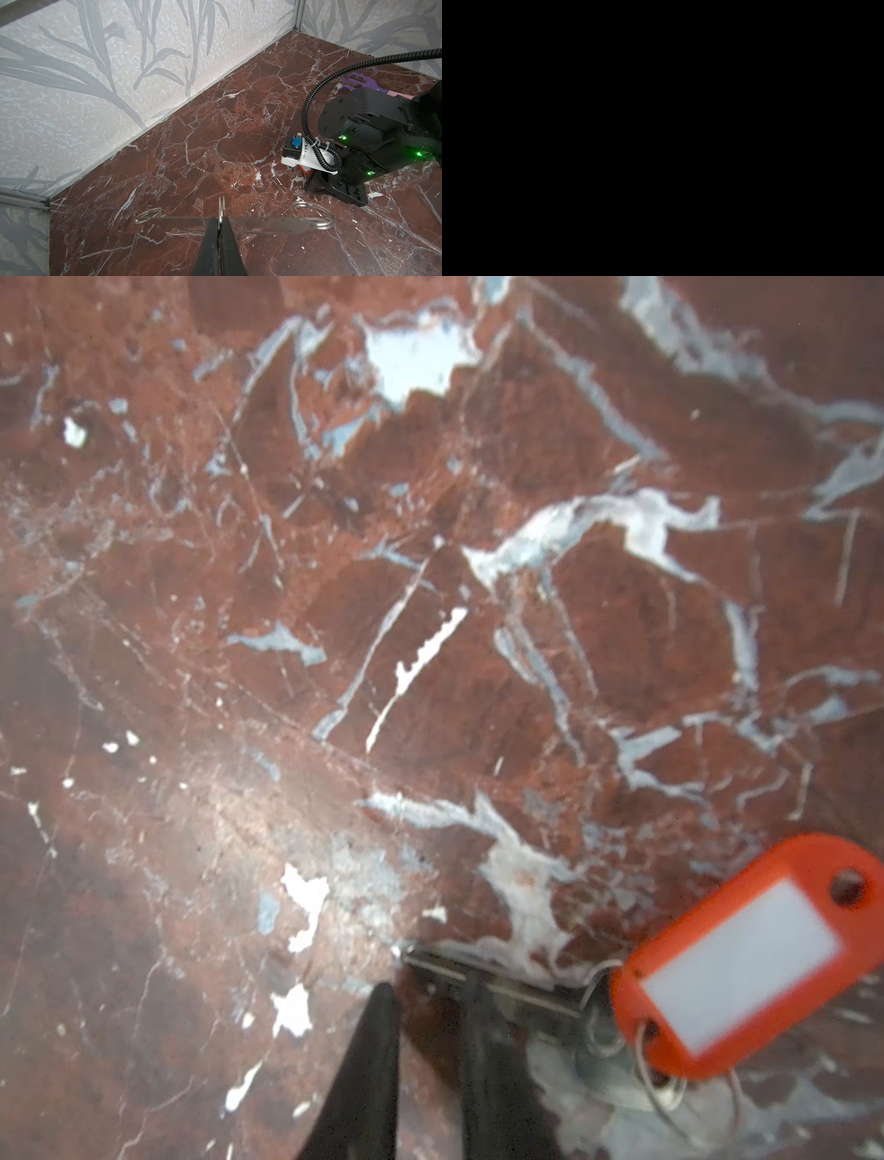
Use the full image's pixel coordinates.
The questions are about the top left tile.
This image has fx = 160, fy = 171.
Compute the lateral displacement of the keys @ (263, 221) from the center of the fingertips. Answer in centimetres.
9.8 cm to the right.
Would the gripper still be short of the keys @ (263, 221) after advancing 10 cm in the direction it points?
Yes.
